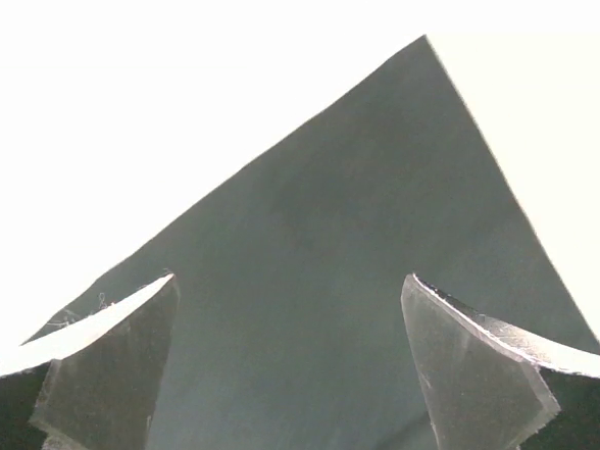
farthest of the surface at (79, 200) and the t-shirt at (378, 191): The surface at (79, 200).
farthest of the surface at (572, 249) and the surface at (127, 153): The surface at (127, 153).
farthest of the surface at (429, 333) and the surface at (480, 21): The surface at (480, 21).
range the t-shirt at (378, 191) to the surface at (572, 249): 9.4 cm.
